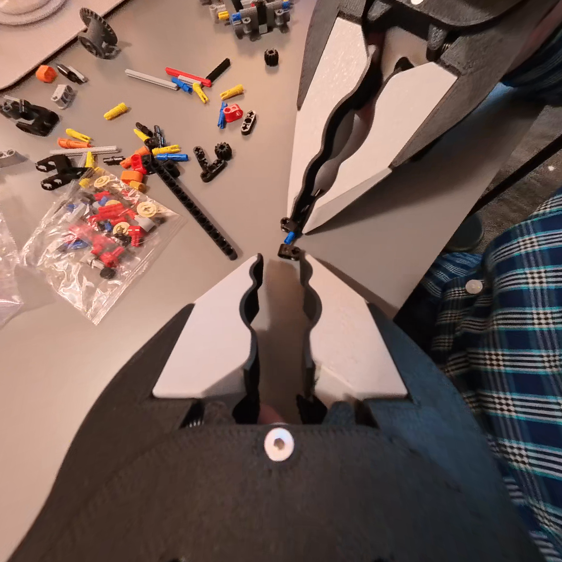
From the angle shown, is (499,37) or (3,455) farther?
(3,455)

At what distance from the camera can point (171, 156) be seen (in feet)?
0.615

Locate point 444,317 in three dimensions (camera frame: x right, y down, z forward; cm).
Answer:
(11.7, 2.6, 16.9)

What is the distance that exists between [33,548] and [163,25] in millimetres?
376

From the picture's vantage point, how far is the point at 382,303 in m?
0.153

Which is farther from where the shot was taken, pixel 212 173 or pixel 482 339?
pixel 212 173

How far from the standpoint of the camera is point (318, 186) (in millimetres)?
181

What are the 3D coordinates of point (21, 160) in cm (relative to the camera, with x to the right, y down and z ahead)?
(-21.6, -10.0, 19.6)

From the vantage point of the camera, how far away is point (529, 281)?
0.383ft

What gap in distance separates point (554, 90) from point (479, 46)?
14.5 centimetres

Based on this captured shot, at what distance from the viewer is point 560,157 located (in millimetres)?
1055

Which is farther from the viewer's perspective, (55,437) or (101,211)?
(101,211)

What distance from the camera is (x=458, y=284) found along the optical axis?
17.7 centimetres

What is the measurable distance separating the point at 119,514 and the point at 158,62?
324 mm

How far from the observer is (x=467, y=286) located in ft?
0.550

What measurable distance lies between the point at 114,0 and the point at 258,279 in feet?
1.187

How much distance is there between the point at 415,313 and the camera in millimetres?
202
